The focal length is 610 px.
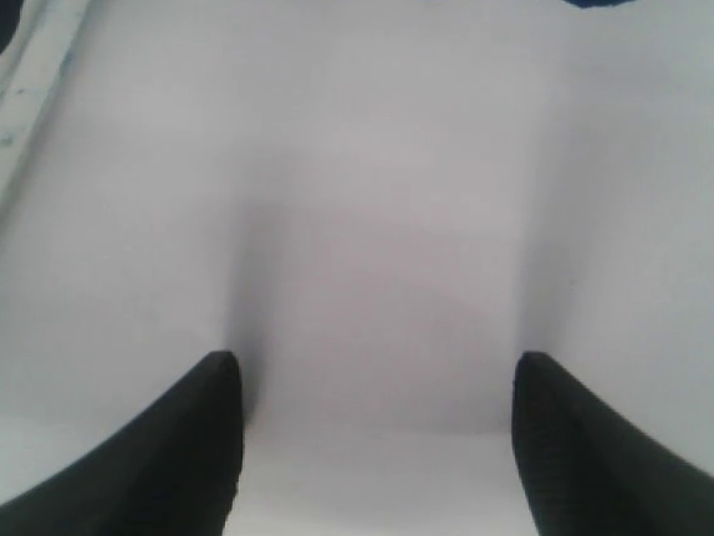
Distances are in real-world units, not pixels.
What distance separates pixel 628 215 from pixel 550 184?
18 millimetres

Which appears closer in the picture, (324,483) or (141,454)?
(141,454)

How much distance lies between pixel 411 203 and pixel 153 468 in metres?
0.08

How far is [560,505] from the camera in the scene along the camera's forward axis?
9.7 centimetres

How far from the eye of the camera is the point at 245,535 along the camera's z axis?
0.437 feet

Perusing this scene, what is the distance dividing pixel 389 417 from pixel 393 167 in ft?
0.18

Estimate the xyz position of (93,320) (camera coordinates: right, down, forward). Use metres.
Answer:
(-0.056, 0.011, 0.133)

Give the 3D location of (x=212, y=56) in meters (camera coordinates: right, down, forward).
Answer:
(-0.032, -0.046, 0.133)

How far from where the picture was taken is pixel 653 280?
13.2 cm

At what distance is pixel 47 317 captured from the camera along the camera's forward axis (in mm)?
133

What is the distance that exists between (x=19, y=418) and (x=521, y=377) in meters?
0.10

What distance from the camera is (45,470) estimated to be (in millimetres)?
132

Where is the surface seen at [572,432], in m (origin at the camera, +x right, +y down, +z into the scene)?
(0.031, 0.024, 0.090)

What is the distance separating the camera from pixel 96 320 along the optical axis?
0.436 ft

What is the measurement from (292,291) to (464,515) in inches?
2.34

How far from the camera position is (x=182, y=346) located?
133 millimetres

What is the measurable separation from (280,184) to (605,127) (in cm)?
7.2

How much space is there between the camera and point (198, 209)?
0.13 metres

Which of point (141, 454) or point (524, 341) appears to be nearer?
point (141, 454)

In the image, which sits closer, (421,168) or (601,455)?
(601,455)

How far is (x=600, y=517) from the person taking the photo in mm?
81
